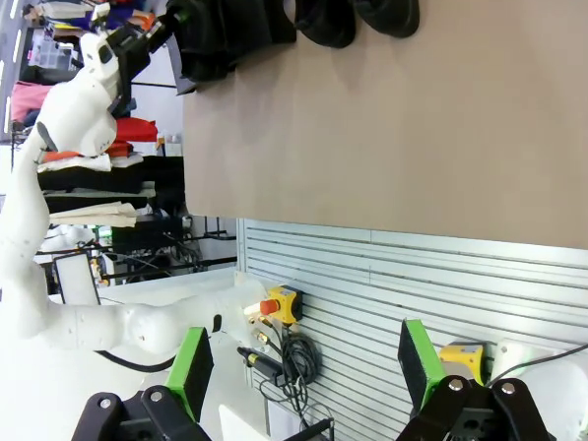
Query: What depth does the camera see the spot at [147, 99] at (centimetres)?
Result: 399.6
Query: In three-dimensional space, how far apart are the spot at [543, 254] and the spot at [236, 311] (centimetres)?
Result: 74.3
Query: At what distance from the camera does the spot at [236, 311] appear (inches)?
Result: 36.7
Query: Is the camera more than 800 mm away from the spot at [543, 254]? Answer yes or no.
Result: no
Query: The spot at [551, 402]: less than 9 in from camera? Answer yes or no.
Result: no
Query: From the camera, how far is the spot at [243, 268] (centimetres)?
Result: 111.5
